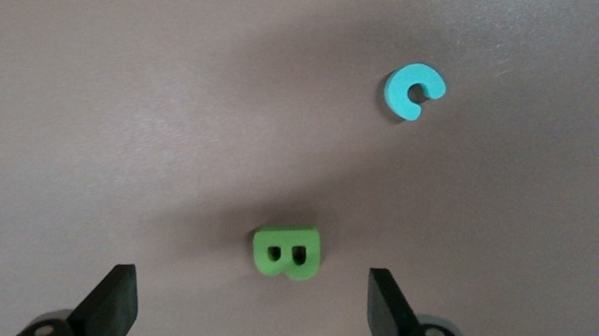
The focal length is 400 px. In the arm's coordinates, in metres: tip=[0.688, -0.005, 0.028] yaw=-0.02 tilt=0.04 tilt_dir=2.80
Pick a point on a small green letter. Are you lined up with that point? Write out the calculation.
Small green letter: at (285, 250)
Going straight down, the gripper lands at: (258, 266)
Offset right in the picture ≈ 0.013 m
Offset up in the picture ≈ 0.007 m
Picture right, in the arm's axes = (cos(yaw), sin(yaw)) = (cos(-0.02), sin(-0.02)) = (1.000, -0.020)
Picture up, in the arm's axes = (-sin(yaw), cos(yaw)) = (0.020, 1.000)
Move = offset right × picture right + offset up × picture up = 0.013 × (1.000, -0.020) + 0.007 × (0.020, 1.000) = (0.013, 0.007) m
Goal = tip + move = (0.688, -0.005) + (0.013, 0.007) = (0.701, 0.002) m
Length of the move = √(0.013² + 0.007²) = 0.015 m
Lined up (within 0.02 m)? 0.015 < 0.02, so yes
